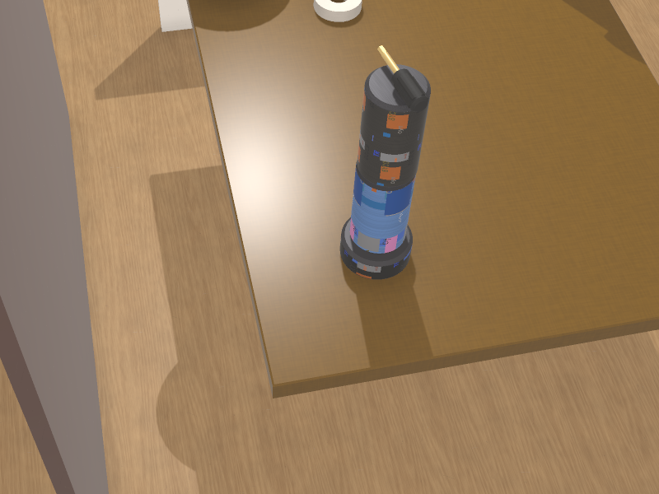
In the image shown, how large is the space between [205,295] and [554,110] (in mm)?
808

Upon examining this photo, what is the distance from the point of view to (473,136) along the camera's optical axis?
136.4cm

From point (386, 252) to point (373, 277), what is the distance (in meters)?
0.037

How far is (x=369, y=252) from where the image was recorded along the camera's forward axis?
119.2 cm

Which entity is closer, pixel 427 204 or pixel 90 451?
pixel 427 204

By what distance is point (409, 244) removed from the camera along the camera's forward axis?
3.967 ft

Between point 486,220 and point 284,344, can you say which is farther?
point 486,220

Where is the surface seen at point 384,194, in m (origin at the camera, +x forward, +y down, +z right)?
(1.106, -0.056, 0.059)

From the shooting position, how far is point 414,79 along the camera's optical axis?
1.002 m

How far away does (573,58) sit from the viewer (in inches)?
57.59

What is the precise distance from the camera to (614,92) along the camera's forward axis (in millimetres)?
1425

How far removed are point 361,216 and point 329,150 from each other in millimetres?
210

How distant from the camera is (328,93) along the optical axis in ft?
4.593

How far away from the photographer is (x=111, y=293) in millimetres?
1928

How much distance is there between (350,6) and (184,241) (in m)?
0.698

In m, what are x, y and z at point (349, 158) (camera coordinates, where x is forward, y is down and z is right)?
(1.331, -0.114, 0.026)

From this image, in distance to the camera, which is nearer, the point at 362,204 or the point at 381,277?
the point at 362,204
